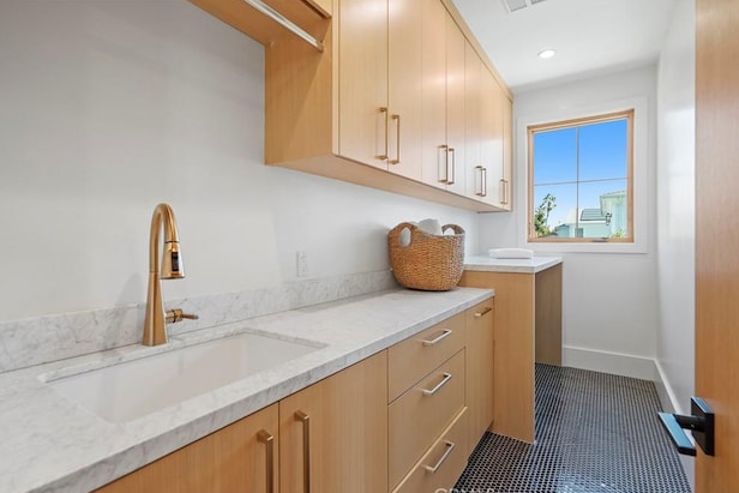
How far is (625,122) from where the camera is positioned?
3.10m

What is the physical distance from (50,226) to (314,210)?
37.1 inches

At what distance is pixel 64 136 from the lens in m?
0.91

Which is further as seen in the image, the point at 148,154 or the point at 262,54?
the point at 262,54

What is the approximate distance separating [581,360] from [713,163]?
120 inches

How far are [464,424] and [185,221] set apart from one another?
4.74ft

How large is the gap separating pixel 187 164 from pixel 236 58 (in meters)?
0.45

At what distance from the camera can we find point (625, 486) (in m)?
1.67

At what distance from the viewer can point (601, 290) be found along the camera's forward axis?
312 centimetres

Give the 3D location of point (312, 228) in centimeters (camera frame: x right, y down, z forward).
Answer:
(-25, -8, 165)

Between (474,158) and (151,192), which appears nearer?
(151,192)

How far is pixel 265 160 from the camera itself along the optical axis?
142 cm

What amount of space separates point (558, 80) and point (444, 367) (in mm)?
2826

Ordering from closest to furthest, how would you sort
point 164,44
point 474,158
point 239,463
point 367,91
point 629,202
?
point 239,463 → point 164,44 → point 367,91 → point 474,158 → point 629,202

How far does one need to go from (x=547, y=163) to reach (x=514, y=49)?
3.90 feet

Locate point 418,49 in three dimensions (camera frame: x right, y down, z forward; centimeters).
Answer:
(22, -91, 173)

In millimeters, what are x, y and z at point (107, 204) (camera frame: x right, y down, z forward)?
(-698, -111, 983)

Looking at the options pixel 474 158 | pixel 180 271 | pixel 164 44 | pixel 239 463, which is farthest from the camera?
pixel 474 158

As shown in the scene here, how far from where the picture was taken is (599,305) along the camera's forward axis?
10.3 ft

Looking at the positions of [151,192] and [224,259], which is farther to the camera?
[224,259]

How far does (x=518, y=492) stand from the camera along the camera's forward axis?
1.63m

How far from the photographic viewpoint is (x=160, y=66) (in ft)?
3.63

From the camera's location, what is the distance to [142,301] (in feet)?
3.43
